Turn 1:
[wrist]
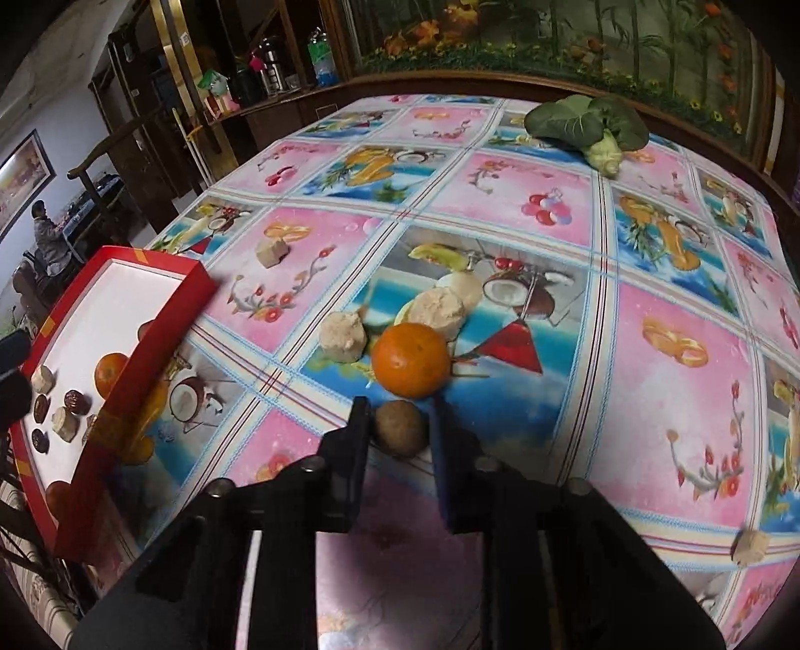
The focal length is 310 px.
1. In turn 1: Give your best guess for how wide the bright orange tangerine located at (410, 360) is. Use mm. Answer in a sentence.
That'd be about 32 mm.
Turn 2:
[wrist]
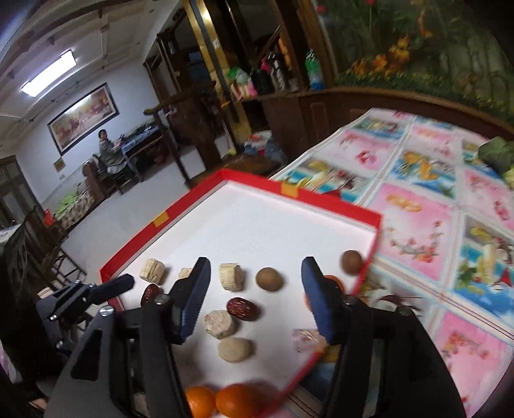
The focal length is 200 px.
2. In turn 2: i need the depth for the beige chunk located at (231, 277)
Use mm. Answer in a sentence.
The beige chunk located at (231, 277) sits about 168 mm away.
